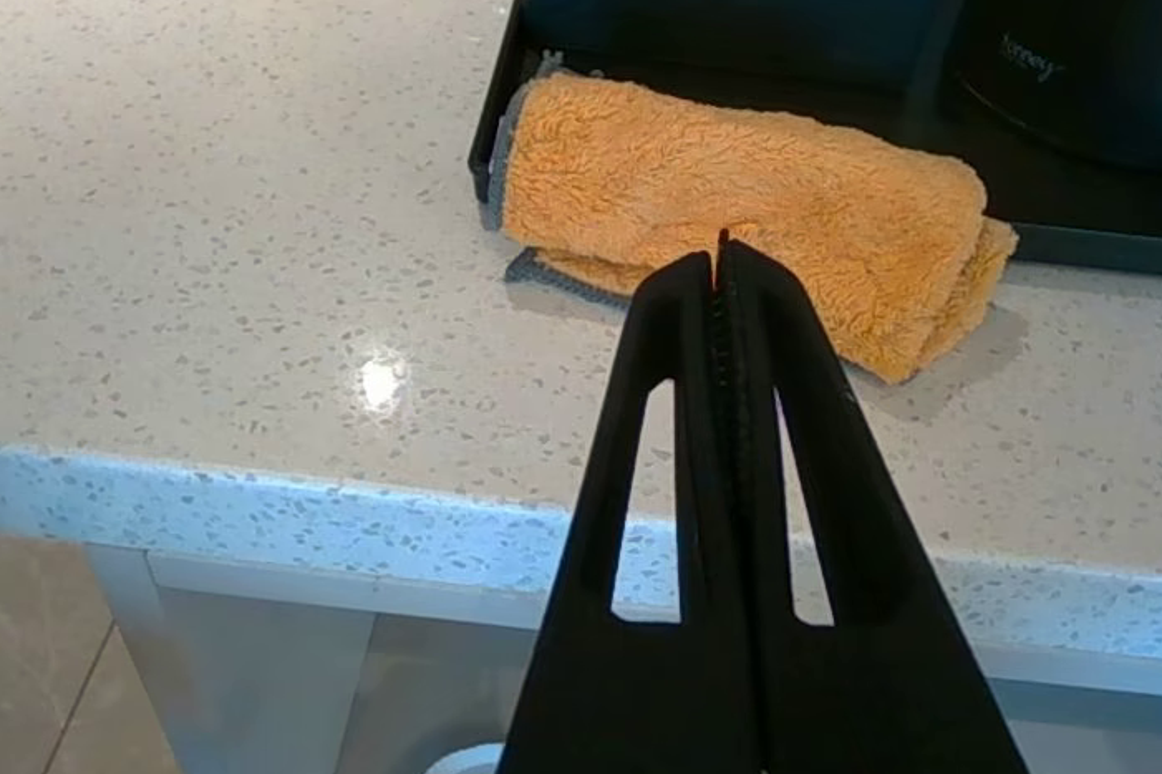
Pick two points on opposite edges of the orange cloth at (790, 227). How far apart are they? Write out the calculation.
Actual size ~ 15.3 cm
Endpoints: (510, 139), (992, 292)
Size in the image = sqrt((992 - 510)**2 + (292 - 139)**2) = 506 px
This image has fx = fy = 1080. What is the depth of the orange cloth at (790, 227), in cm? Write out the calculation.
Distance = focal length * actual size / size in the image = 1080 * 15.3 / 506 = 32.7 cm
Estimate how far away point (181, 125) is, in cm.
38.3
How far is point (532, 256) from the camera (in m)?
0.344
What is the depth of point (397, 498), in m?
0.279
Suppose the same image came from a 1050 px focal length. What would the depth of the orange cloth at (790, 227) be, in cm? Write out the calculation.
Distance = focal length * actual size / size in the image = 1050 * 15.3 / 506 = 31.7 cm
